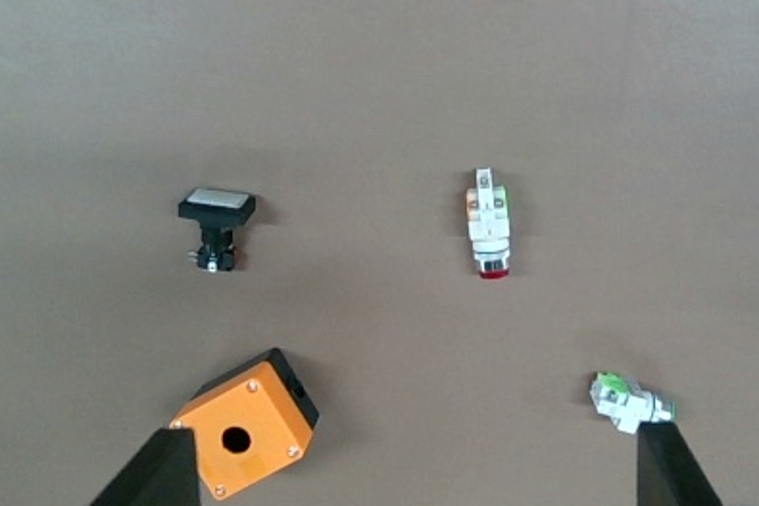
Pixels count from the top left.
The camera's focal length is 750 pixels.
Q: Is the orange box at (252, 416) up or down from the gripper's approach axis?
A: It's down in the gripper's frame.
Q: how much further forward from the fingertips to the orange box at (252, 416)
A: Looks like 36.6 cm.
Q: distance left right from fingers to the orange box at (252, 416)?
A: 14.9 cm left or so.
